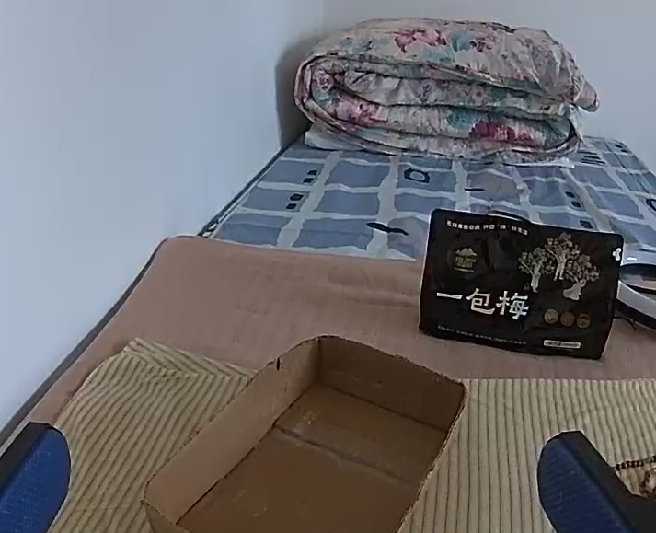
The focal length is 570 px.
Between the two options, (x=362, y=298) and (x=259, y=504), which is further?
(x=362, y=298)

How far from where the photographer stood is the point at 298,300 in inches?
29.01

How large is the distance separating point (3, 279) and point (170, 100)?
41.9 cm

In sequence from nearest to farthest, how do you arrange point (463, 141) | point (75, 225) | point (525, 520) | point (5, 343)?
point (525, 520) → point (5, 343) → point (75, 225) → point (463, 141)

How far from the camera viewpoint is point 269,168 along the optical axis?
1290 millimetres

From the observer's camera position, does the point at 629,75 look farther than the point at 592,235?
Yes

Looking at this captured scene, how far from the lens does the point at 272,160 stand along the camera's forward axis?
4.515ft

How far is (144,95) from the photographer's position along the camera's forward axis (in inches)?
28.89

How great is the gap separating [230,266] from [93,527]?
18.13 inches

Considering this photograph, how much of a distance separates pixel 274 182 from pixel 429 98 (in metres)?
0.442

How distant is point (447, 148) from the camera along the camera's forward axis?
4.468ft

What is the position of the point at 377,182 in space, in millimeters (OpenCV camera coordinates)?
(105, -176, 1187)

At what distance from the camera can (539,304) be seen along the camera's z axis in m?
0.632

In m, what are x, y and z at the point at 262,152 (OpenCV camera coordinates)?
(-0.148, -0.262, 1.280)

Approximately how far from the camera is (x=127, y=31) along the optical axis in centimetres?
65.8

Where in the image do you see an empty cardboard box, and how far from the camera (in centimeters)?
(311, 482), 46.4 centimeters

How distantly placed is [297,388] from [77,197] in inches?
13.30

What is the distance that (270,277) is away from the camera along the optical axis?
2.589ft
